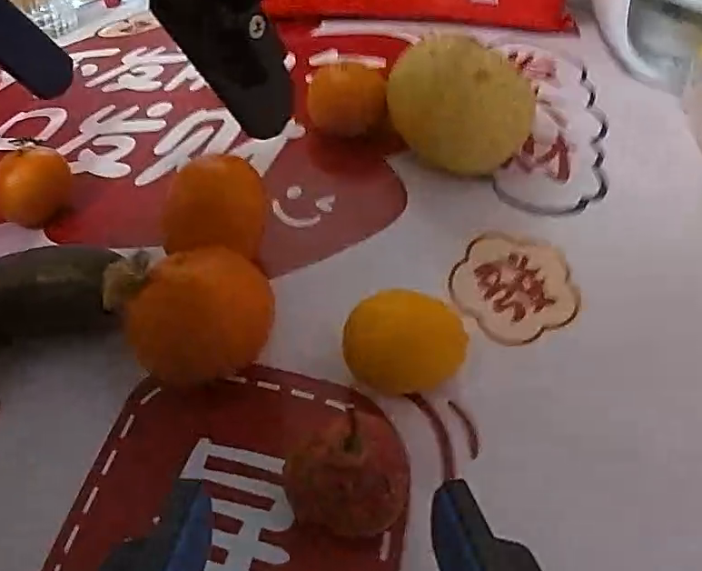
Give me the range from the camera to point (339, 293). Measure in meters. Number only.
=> 0.199
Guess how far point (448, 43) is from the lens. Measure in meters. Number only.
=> 0.222
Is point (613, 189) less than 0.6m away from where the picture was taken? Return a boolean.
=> True
